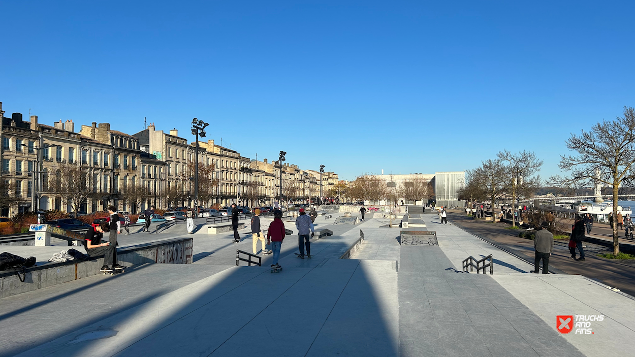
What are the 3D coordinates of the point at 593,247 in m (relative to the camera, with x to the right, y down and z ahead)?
(13.68, 3.43, 20.12)

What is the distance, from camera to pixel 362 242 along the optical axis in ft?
67.4

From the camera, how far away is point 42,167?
43750 mm

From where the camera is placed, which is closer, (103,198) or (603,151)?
(603,151)

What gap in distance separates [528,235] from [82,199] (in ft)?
130

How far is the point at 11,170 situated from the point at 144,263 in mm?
40878

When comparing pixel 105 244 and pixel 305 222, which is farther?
pixel 305 222

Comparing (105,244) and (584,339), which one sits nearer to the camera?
(584,339)

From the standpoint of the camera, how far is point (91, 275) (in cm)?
894

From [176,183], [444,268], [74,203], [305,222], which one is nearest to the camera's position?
[305,222]

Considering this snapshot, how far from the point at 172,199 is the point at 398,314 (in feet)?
181

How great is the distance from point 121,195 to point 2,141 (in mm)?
15999

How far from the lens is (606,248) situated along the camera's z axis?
19.7 m

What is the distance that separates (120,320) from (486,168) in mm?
46679

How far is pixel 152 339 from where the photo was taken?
4926 millimetres

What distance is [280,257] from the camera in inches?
518

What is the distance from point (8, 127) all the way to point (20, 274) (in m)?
43.0

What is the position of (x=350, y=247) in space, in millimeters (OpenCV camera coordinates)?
(1283, 2685, 15867)

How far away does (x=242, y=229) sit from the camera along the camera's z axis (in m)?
26.6

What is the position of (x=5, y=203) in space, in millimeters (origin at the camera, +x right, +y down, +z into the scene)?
(-24394, 1985, 31672)

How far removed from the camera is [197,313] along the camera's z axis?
19.7 feet

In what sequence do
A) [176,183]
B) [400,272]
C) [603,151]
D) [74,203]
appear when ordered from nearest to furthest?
[400,272]
[603,151]
[74,203]
[176,183]

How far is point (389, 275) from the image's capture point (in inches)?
345
